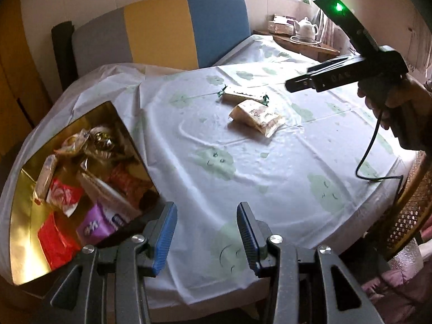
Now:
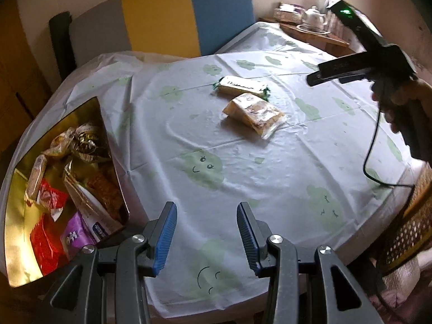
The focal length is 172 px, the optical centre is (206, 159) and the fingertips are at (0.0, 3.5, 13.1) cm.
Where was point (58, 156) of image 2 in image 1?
[71, 154]
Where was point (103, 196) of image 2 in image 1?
[124, 188]
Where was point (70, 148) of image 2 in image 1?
[83, 149]
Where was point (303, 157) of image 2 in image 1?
[302, 151]
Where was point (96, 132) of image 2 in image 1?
[112, 132]
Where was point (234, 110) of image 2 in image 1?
[239, 113]
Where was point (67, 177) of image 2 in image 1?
[83, 173]
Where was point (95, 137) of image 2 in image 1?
[112, 136]
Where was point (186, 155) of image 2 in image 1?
[200, 152]
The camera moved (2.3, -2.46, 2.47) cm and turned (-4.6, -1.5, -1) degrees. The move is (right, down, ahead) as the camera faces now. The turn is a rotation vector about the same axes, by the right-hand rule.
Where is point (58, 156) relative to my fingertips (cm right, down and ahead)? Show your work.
Match in image 1: (71, 154)
Lens distortion: too large to triangulate
Estimated depth ~ 20.3 cm
Right of the camera ~ -24.1 cm
Down from the camera ~ -0.6 cm
Offset = (right, down, depth) - fingertips = (-24.1, -0.6, 20.3) - (0.0, 3.5, 13.1) = (-24.1, -4.1, 7.2) cm
Between the fingers? no
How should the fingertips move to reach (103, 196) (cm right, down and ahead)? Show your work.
Match in image 1: (124, 188)
Lens distortion: too large to triangulate
Estimated depth ~ 16.5 cm
Right of the camera ~ -11.6 cm
Down from the camera ~ 4.1 cm
Offset = (right, down, depth) - fingertips = (-11.6, 4.1, 16.5) - (0.0, 3.5, 13.1) = (-11.6, 0.6, 3.4) cm
Between the fingers? no
